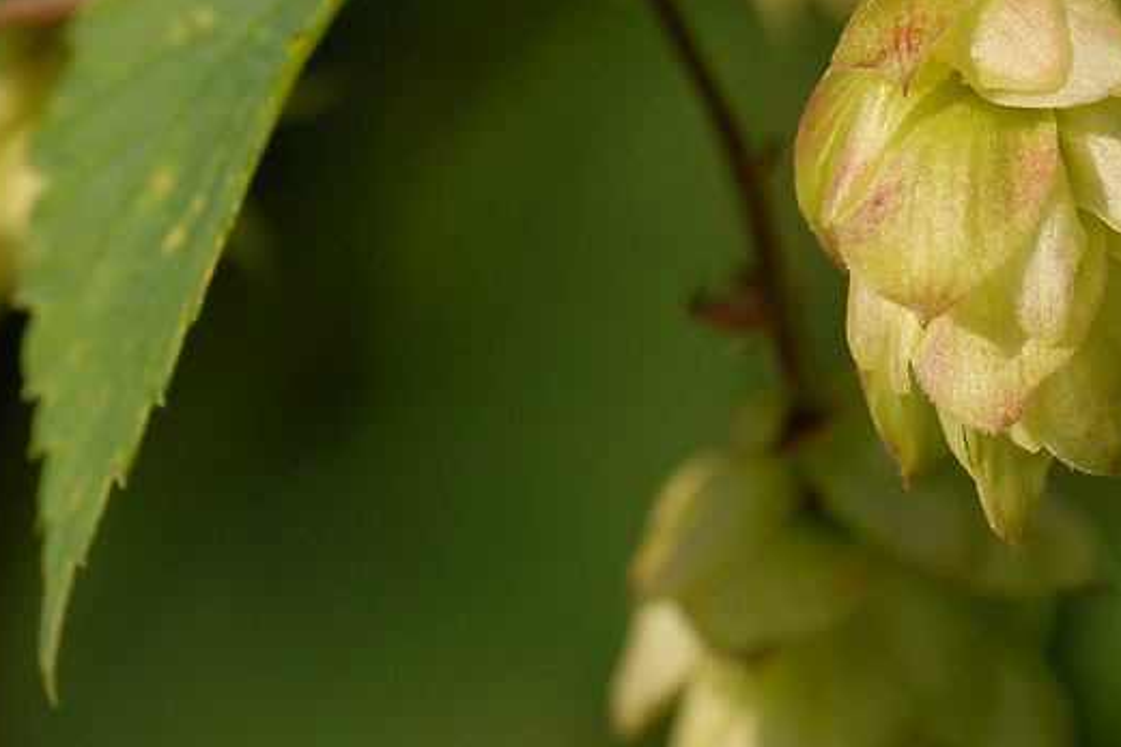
Depth to the green serrated leaf at pixel (171, 136), please. (Unit: millimetres) Return JSON. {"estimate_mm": 164}
Depth ordering question: the thin twig at pixel (730, 151) in front of the pale yellow-green petal at pixel (1016, 323) relative to the camera? Return JSON. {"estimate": false}
Any idea how far the green serrated leaf at pixel (171, 136) is from the spot at (859, 74) (millimetres)? Return JSON. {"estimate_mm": 43}
Tell me the distance between the spot at (179, 46) and the thin twig at pixel (730, 151). (Unit: millimetres) Return JSON. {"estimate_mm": 31}
distance camera the spot at (179, 46)
(Unit: millimetres) Return JSON. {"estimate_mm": 168}
I want to know how far the spot at (859, 74) is from the camera. (Unit: millimetres) Return JSON. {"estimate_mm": 139}
Distance of the spot at (891, 257) from the lens (millimetres)? Return JSON. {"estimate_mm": 134}
